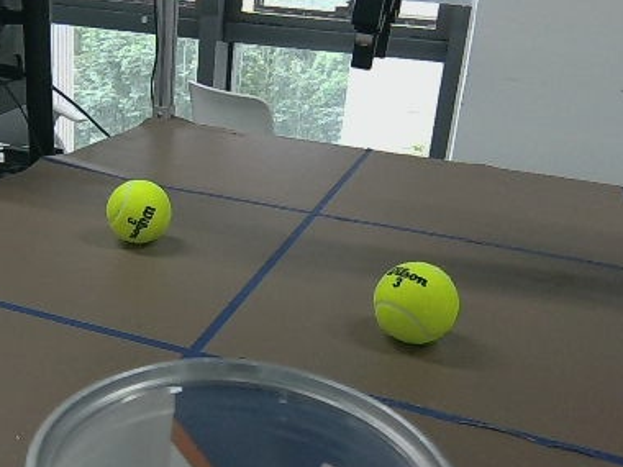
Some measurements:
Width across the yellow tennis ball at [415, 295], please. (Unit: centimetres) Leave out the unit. 6.7
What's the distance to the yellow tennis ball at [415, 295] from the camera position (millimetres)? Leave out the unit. 609
